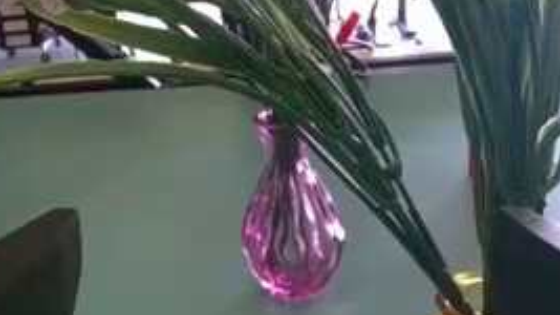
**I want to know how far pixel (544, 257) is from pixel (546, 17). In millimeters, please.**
roughly 56 millimeters

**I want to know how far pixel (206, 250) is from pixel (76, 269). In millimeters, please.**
roughly 344 millimeters

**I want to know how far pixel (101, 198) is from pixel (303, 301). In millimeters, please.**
roughly 208 millimeters

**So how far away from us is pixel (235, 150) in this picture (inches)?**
roughly 23.3 inches

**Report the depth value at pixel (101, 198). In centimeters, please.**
roughly 52.2 centimeters

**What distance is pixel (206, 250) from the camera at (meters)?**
roughly 0.442 meters

